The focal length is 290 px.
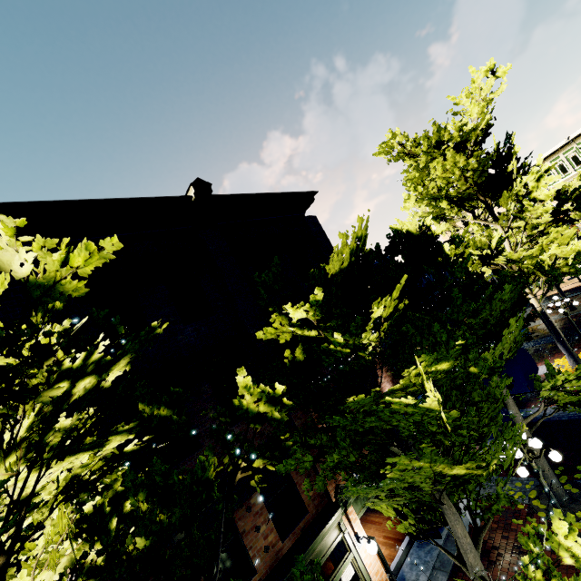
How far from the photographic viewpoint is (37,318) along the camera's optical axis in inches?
131

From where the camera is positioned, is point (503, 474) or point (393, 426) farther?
point (503, 474)

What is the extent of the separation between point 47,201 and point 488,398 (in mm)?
10670

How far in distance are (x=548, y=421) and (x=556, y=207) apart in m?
10.2

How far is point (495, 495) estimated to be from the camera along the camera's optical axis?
6.21 m

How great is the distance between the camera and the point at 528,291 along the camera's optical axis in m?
16.3

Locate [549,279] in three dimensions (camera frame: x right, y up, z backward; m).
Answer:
(12.78, 0.56, -14.32)

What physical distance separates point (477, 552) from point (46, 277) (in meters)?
8.83

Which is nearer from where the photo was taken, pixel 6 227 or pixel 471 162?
pixel 6 227

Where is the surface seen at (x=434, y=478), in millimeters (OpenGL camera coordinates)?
(2602, -3407, -5254)

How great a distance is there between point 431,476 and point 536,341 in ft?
74.1

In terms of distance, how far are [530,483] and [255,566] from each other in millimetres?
10188

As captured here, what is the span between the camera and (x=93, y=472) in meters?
3.40

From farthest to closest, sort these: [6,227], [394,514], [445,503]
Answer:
[394,514] > [445,503] > [6,227]

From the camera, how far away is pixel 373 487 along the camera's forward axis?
543 centimetres

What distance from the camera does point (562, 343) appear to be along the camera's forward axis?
53.3 feet

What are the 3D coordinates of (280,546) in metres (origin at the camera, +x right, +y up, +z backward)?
(-0.26, -6.27, -7.13)

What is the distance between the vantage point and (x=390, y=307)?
4.75 m

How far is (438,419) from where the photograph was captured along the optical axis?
4887mm

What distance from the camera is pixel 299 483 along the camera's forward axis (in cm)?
803

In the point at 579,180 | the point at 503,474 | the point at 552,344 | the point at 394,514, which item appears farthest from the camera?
the point at 579,180

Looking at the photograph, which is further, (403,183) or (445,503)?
(403,183)

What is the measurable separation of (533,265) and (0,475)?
23.8 metres
